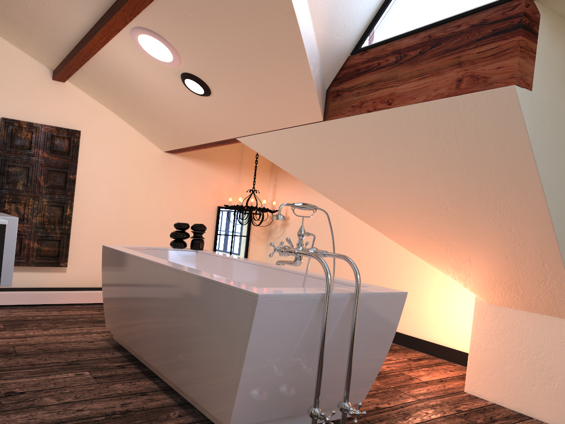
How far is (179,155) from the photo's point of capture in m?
5.19

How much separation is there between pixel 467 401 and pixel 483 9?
6.75 feet

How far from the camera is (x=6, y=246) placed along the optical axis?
186 cm

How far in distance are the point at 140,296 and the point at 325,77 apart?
1.66 m

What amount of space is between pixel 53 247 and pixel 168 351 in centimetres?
260

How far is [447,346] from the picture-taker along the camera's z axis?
370 cm

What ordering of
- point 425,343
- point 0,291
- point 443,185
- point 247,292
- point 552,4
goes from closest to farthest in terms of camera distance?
1. point 247,292
2. point 552,4
3. point 443,185
4. point 425,343
5. point 0,291

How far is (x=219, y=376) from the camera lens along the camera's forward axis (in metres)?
1.99

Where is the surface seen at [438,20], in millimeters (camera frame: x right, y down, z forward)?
(751, -1014, 2346)

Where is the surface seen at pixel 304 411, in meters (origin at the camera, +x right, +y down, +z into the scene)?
(0.10, 0.79, 2.15)

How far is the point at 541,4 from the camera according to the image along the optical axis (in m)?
2.05

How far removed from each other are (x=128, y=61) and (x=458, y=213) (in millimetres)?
2536

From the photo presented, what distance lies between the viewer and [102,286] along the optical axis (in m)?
3.40

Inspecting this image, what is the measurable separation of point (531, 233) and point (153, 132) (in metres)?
3.54

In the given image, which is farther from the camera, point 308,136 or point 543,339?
point 308,136

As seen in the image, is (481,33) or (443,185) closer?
(481,33)

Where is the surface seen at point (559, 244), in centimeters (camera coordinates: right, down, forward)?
(128, 6, 226)

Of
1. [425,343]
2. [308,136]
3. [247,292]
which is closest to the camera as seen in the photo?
[247,292]

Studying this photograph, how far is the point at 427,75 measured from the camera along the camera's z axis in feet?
7.74

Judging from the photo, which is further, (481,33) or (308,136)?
(308,136)

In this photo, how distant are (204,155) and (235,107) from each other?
202 centimetres

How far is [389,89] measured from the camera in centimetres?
256

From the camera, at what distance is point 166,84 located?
363cm
